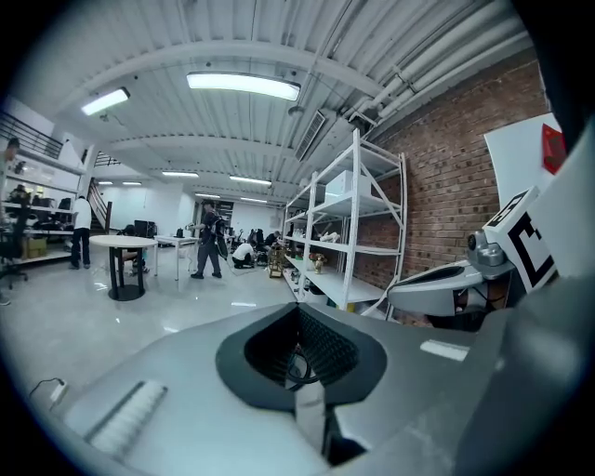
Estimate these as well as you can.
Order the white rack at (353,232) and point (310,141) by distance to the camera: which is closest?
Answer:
the white rack at (353,232)
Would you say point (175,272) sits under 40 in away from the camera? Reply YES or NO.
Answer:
NO
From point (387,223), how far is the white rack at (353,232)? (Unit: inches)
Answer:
roughly 29.1 in
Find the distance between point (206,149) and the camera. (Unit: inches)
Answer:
roughly 105.8 in
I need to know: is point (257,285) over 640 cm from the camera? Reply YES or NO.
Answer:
NO
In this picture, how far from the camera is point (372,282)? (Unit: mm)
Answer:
roughly 1482 mm
